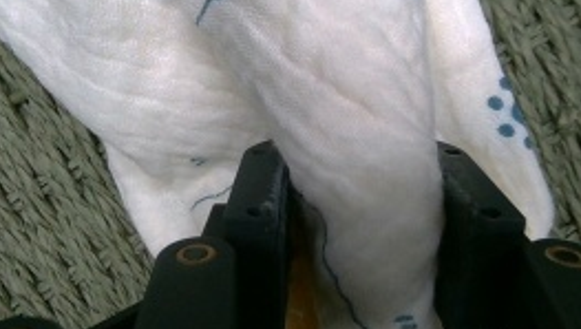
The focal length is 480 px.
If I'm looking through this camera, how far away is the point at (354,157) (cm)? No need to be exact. 8
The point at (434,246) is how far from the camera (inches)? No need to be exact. 3
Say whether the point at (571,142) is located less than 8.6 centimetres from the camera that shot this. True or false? False.
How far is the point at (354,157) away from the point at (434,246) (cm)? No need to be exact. 2
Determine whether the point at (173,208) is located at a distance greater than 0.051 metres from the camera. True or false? True.
